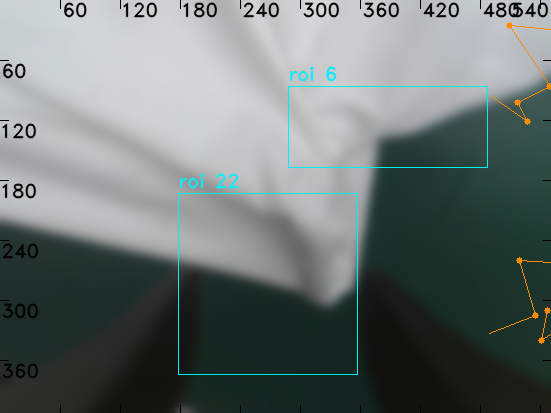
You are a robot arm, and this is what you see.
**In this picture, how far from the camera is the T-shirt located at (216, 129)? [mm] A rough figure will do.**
170 mm.

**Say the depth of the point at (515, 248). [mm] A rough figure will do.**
172 mm.

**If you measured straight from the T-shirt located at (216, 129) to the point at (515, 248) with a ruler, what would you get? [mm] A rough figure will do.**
129 mm.

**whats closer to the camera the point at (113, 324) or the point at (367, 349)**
The point at (113, 324).

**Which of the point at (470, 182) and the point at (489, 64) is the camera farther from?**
The point at (470, 182).

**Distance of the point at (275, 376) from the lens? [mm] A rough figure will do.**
211 mm.

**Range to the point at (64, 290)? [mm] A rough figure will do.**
214 mm.

